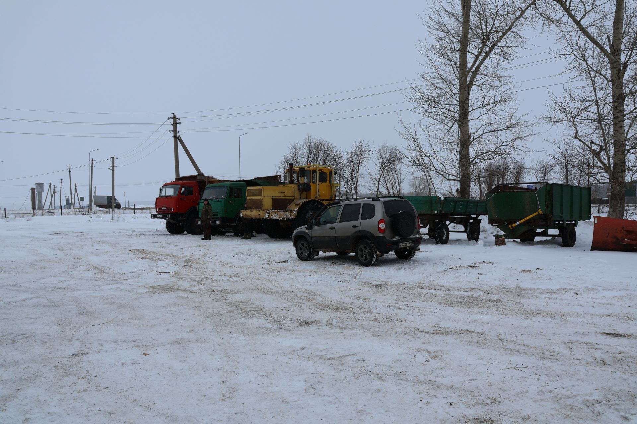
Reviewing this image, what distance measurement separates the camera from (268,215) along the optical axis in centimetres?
1977

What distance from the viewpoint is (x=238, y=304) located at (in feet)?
26.0

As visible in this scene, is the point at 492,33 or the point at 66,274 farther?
the point at 492,33

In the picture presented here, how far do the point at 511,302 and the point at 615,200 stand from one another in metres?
12.6

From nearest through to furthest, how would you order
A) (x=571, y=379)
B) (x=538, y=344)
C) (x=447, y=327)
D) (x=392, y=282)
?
(x=571, y=379), (x=538, y=344), (x=447, y=327), (x=392, y=282)

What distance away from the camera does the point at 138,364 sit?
4.85 m

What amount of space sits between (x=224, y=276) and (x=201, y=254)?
5121 mm

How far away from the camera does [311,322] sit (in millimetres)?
6676

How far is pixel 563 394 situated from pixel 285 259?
1057cm

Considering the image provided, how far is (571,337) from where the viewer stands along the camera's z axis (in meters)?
5.61

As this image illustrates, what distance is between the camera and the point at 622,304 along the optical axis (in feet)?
24.0

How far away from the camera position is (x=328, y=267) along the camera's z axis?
40.2 ft

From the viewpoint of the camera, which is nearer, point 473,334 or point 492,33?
point 473,334

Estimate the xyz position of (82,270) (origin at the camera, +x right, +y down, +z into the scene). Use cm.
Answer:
(-635, 157, 1232)

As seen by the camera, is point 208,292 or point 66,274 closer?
point 208,292

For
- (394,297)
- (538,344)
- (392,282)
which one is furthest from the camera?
(392,282)

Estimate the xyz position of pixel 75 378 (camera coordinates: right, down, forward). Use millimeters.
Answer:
(-2368, 1628, 4469)

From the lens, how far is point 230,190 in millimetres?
23172

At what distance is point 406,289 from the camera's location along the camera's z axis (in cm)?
922

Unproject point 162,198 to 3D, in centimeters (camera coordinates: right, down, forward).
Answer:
(-866, -76, 2539)

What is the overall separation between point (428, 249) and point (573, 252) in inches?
166

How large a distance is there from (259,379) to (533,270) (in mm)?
8189

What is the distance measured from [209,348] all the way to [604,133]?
18.2 m
